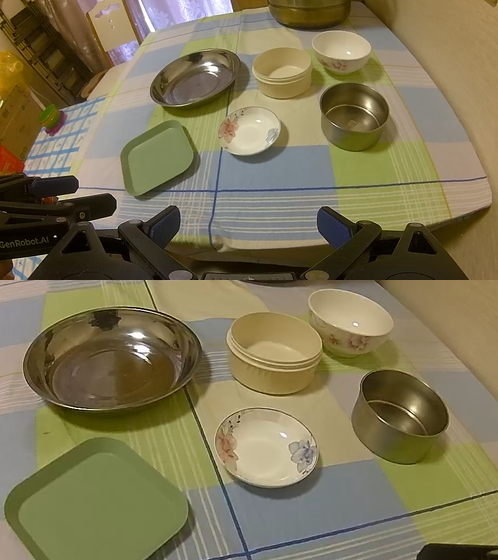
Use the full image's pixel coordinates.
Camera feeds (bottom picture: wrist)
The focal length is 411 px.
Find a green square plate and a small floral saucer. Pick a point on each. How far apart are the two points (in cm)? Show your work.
Green square plate: at (96, 509), depth ≈ 37.1 cm
Small floral saucer: at (266, 447), depth ≈ 43.5 cm
Difference in the image plane ≈ 17.6 cm
Depth difference = 43.5 - 37.1 = 6.4 cm
Distance = √(difference in the image plane² + depth difference²) = √(17.6² + 6.4²) = 18.7 cm
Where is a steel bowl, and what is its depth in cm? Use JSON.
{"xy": [399, 414], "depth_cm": 48.6}
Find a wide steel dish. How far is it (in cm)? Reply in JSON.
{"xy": [112, 360], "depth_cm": 50.6}
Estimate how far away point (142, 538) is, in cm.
35.6
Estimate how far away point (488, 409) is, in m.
0.517
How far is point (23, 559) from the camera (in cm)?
33.3
